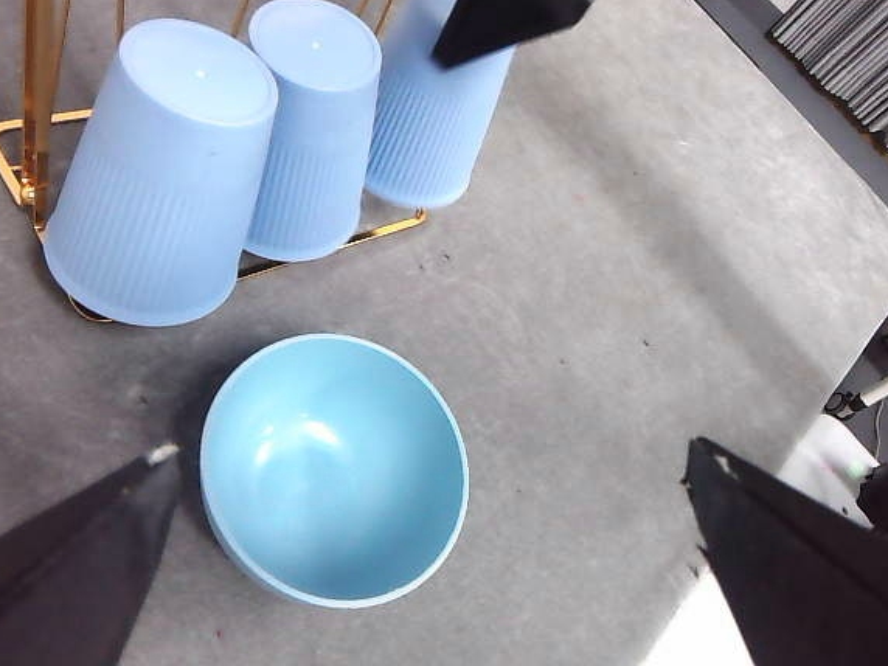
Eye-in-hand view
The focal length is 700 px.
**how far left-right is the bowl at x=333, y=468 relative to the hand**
5.1 centimetres to the left

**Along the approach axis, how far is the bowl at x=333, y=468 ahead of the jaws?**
19.2 centimetres

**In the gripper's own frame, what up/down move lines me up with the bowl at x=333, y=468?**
13.2 centimetres down

